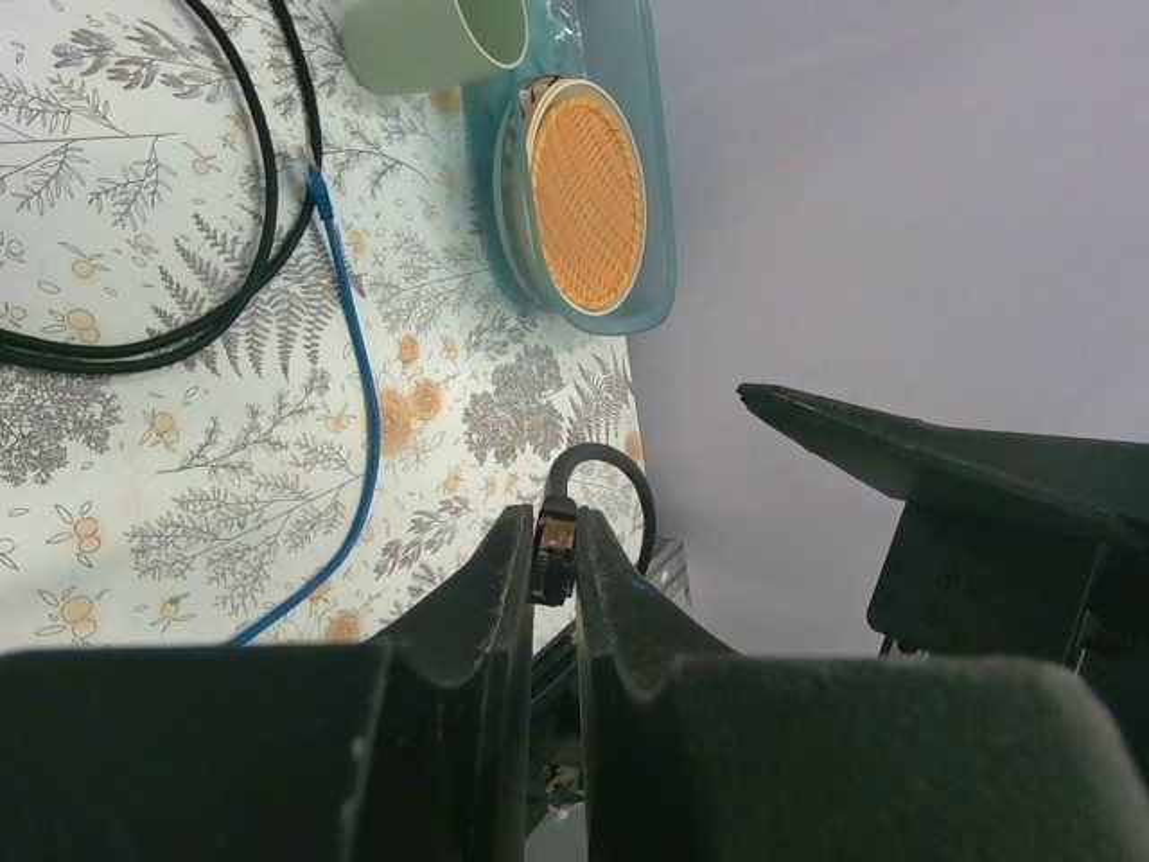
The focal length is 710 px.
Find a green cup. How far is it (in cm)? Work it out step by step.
Location: (404, 45)
Edges: (343, 47), (526, 47)
Size in pixels = 526 - 343 = 183 px
True size ≈ 12.0 cm
Depth = focal length · true size / size in pixels = 710 · 12.0 / 183 = 46.6 cm
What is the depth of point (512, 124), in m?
0.54
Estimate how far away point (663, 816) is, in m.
0.05
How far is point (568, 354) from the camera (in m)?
0.68
